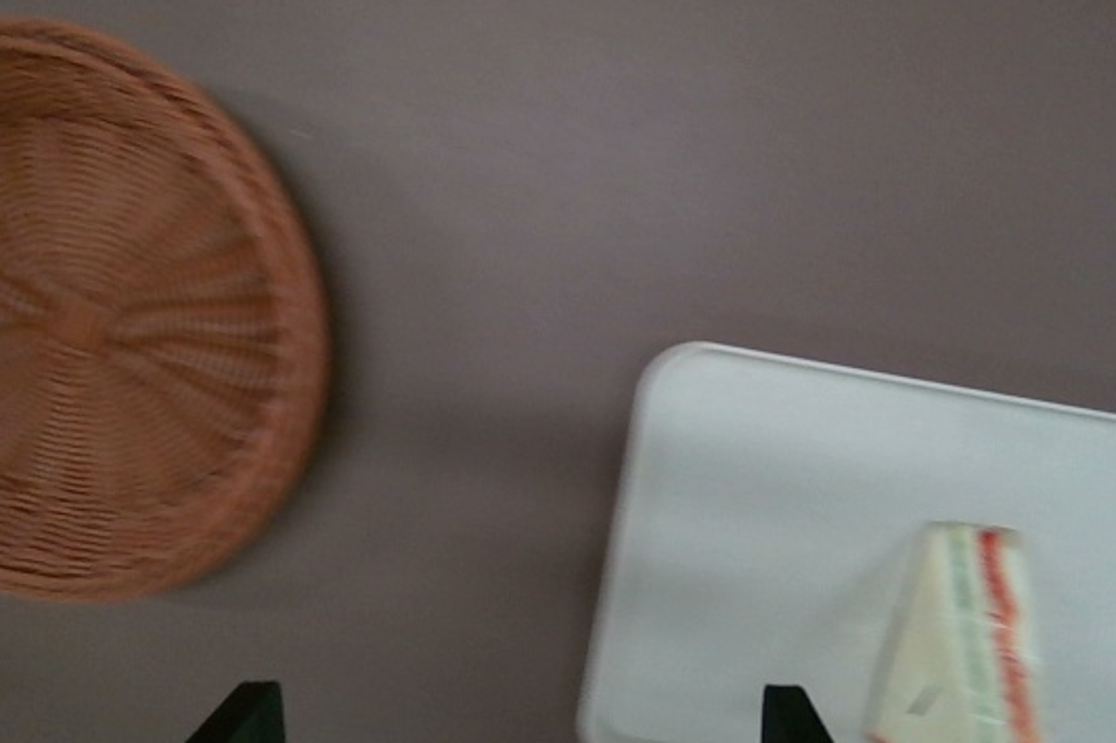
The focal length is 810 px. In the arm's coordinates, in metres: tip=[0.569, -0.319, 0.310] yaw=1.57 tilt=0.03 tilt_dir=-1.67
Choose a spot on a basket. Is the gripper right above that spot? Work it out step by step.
Basket: at (93, 317)
Where the gripper would land: (582, 438)
Gap right in the image ≈ -0.270 m
Gap up in the image ≈ 0.072 m
Image right, in the arm's axes = (cos(yaw), sin(yaw)) = (cos(1.57), sin(1.57)) = (0.001, 1.000)
Image up, in the arm's axes = (-sin(yaw), cos(yaw)) = (-1.000, 0.001)
Move = gap right × image right + gap up × image up = -0.270 × (0.001, 1.000) + 0.072 × (-1.000, 0.001) = (-0.072, -0.270) m
New position = tip + move = (0.569, -0.319) + (-0.072, -0.270) = (0.497, -0.589) m
Distance to move = √((-0.072)² + (-0.270)²) = 0.279 m
Lined up (within 0.02 m)? 0.279 ≥ 0.02, so no
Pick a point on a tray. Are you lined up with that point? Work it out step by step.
Tray: at (752, 528)
Where the gripper would land: (582, 438)
Gap right in the image ≈ 0.099 m
Gap up in the image ≈ -0.054 m
Image right, in the arm's axes = (cos(yaw), sin(yaw)) = (cos(1.57), sin(1.57)) = (0.001, 1.000)
Image up, in the arm's axes = (-sin(yaw), cos(yaw)) = (-1.000, 0.001)
Move = gap right × image right + gap up × image up = 0.099 × (0.001, 1.000) + (-0.054) × (-1.000, 0.001) = (0.054, 0.099) m
New position = tip + move = (0.569, -0.319) + (0.054, 0.099) = (0.623, -0.220) m
Distance to move = √(0.054² + 0.099²) = 0.113 m
Lined up (within 0.02 m)? 0.113 ≥ 0.02, so no
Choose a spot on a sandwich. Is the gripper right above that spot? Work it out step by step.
Sandwich: at (966, 656)
Where the gripper would land: (582, 438)
Gap right in the image ≈ 0.226 m
Gap up in the image ≈ -0.133 m
Image right, in the arm's axes = (cos(yaw), sin(yaw)) = (cos(1.57), sin(1.57)) = (0.001, 1.000)
Image up, in the arm's axes = (-sin(yaw), cos(yaw)) = (-1.000, 0.001)
Move = gap right × image right + gap up × image up = 0.226 × (0.001, 1.000) + (-0.133) × (-1.000, 0.001) = (0.133, 0.226) m
New position = tip + move = (0.569, -0.319) + (0.133, 0.226) = (0.702, -0.093) m
Distance to move = √(0.133² + 0.226²) = 0.262 m
Lined up (within 0.02 m)? 0.262 ≥ 0.02, so no
